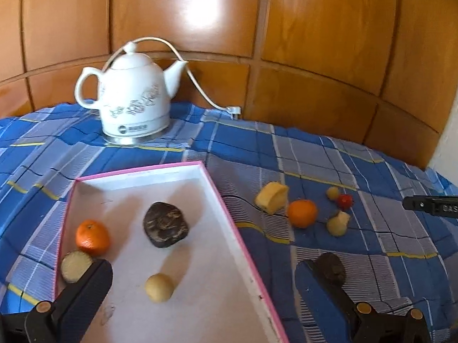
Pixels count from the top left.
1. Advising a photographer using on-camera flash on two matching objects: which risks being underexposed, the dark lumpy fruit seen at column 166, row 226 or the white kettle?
the white kettle
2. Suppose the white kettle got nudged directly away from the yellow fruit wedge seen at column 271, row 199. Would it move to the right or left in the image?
left
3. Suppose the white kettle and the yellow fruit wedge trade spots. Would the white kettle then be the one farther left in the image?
no
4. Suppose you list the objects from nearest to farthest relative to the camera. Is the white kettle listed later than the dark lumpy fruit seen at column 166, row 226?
yes
